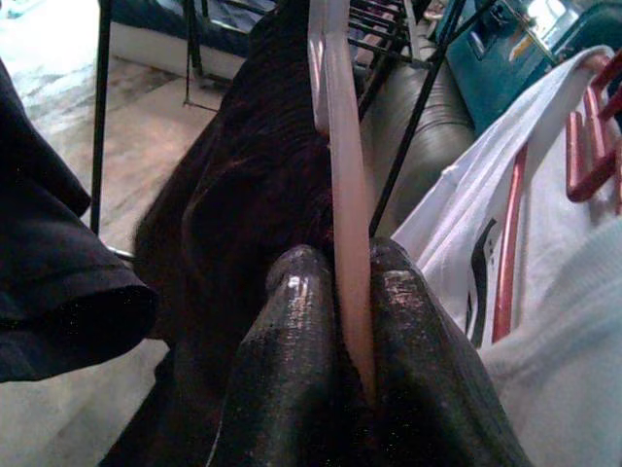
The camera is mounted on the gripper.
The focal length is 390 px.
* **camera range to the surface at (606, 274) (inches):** 4.9
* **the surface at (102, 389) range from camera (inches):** 27.3
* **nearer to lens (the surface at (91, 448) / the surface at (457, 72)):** surface at (91, 448)
